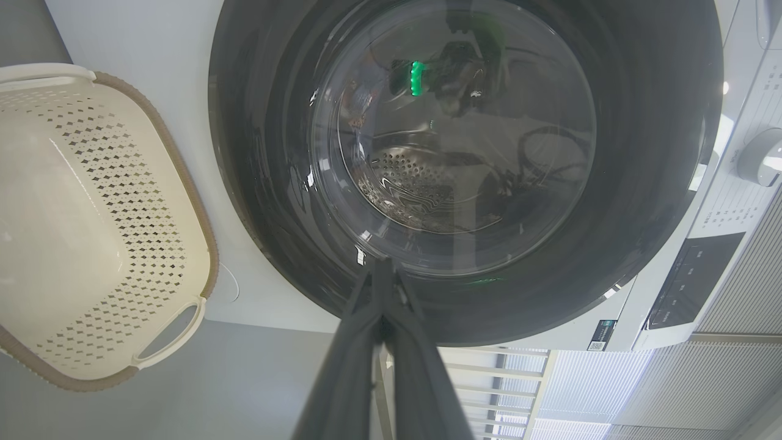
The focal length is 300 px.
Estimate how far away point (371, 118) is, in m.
0.319
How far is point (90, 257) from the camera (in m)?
0.376
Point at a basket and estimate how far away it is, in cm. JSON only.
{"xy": [110, 248], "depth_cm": 40.0}
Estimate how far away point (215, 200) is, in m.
0.394
